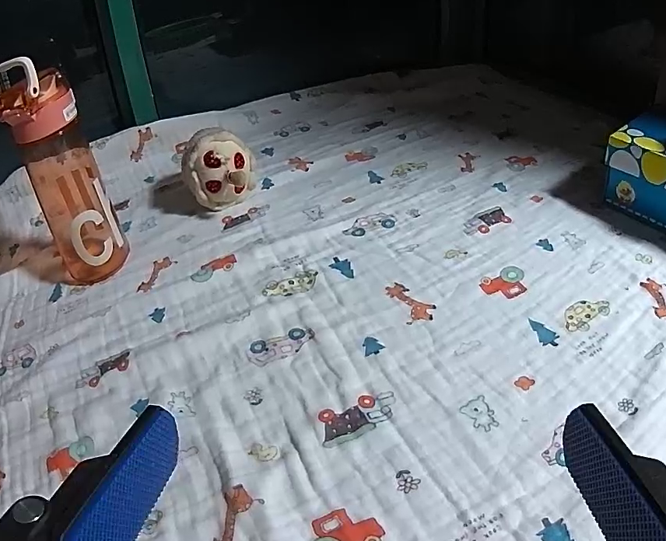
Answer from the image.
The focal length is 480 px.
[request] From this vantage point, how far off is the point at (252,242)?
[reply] Roughly 47.6 centimeters from the viewpoint.
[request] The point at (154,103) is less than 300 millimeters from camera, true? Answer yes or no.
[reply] No
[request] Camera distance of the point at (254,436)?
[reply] Roughly 30.2 centimeters from the viewpoint.
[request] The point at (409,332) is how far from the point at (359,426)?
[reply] Around 9.0 centimeters.
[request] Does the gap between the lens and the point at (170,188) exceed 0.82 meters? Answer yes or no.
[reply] No
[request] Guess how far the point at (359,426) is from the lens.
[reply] Roughly 30.0 centimeters.
